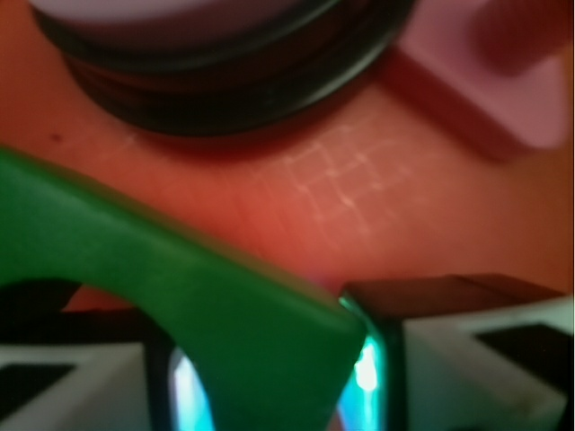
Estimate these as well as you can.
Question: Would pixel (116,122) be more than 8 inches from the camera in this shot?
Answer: No

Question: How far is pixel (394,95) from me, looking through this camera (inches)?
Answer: 3.3 inches

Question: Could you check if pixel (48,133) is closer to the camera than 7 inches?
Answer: Yes

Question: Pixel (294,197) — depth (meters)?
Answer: 0.084 meters

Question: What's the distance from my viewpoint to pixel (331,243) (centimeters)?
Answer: 8.4 centimeters

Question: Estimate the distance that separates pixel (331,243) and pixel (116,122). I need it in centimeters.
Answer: 7.1 centimeters

